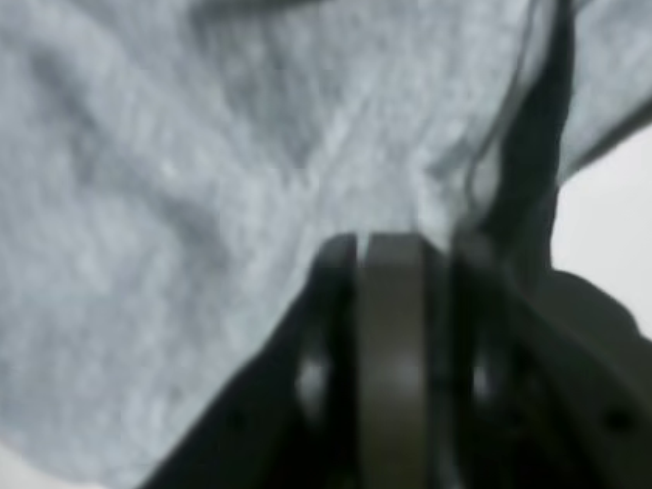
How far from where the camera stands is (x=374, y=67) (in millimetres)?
140

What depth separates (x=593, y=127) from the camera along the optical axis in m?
0.141

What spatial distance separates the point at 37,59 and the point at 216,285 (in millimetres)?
51

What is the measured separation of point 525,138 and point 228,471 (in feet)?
0.265

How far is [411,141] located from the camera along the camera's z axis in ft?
0.444

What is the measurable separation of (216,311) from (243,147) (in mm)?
28

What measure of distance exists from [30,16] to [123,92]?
22 millimetres

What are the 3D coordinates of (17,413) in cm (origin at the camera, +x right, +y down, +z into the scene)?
(-5.7, 3.2, 16.2)

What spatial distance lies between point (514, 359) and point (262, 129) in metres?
0.068

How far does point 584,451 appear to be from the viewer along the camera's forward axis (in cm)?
7.6

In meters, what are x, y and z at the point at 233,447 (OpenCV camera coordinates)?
(-0.009, 0.019, 0.080)

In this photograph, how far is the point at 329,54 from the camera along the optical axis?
0.143 meters

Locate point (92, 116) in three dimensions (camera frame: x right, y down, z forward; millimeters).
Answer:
(-40, -22, 157)

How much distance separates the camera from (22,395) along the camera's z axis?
0.531ft

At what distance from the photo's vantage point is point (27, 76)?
0.527 feet

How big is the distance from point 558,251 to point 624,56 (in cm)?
3.7

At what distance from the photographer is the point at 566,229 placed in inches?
6.01

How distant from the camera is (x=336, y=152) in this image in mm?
142
